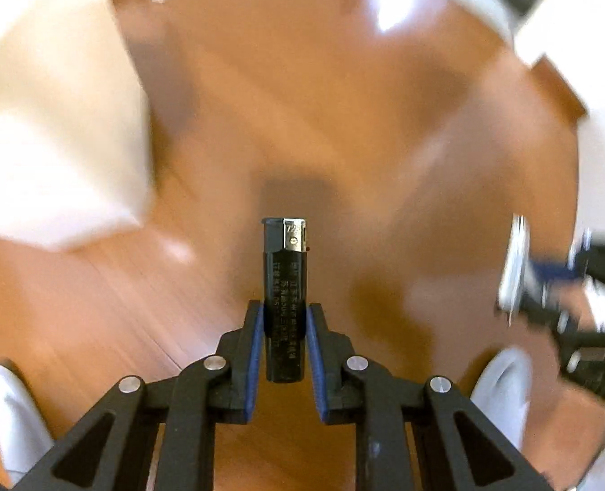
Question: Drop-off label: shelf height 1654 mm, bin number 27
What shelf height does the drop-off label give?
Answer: 1654 mm

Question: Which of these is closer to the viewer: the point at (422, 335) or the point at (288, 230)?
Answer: point at (288, 230)

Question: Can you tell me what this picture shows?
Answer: A black lighter with a metal top is held between the two dark jaws of a gripper above a shiny orange-brown wooden floor, with a pale box-like object at the upper left and part of another mechanical device at the right.

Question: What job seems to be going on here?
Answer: A gripper seems to be picking up or holding a lighter.

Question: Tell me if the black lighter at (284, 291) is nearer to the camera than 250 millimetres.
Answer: Yes

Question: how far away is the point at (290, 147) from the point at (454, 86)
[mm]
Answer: 270

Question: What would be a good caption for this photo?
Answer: A gripper holds a black lighter over a glossy wooden floor.

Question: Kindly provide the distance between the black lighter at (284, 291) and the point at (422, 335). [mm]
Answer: 165

